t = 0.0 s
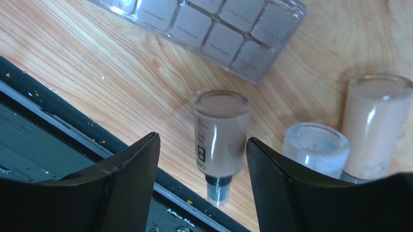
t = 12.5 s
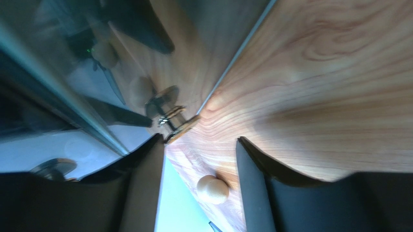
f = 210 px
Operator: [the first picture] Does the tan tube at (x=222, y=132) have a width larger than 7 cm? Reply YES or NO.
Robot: NO
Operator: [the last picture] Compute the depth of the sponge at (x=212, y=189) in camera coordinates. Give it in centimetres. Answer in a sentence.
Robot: Seen from the camera, the sponge at (x=212, y=189) lies at a depth of 28.8 cm.
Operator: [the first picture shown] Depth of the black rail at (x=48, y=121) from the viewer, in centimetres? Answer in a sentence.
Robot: The black rail at (x=48, y=121) sits 17.8 cm from the camera.
